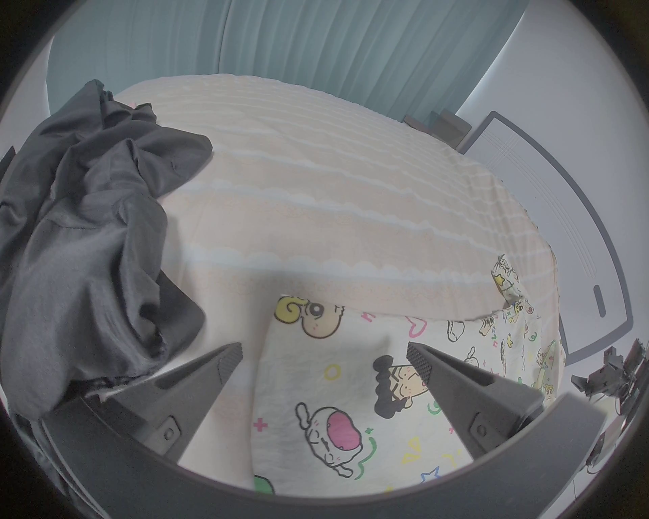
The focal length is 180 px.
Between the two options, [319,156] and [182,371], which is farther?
[319,156]

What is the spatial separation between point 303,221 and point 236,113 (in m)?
0.299

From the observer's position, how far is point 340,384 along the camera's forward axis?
9.4cm

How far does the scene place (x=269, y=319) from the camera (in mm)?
107

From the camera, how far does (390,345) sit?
0.382ft

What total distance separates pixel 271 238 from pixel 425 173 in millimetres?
426

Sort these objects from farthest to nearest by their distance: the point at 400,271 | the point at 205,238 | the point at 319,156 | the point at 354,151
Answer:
the point at 354,151
the point at 319,156
the point at 400,271
the point at 205,238

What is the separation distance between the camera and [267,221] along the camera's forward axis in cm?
14.6

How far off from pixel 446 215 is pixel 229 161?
1.174ft

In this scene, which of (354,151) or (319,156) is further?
(354,151)

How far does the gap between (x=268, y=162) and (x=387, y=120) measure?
0.788m

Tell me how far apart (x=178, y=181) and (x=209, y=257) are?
0.326 feet

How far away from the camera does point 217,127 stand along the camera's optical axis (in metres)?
0.208

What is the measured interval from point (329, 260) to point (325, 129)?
31.7cm

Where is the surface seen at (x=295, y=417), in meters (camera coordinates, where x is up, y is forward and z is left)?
(-0.087, 0.076, 0.016)

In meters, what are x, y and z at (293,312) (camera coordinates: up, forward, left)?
(-0.032, 0.102, 0.018)

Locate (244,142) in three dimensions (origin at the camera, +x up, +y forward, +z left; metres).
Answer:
(0.164, 0.203, 0.111)

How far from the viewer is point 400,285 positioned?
157 mm

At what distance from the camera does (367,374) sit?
0.102 metres

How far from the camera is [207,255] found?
114mm

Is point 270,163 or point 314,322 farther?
point 270,163

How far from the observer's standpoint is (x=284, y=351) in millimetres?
93

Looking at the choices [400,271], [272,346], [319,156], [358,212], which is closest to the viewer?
[272,346]
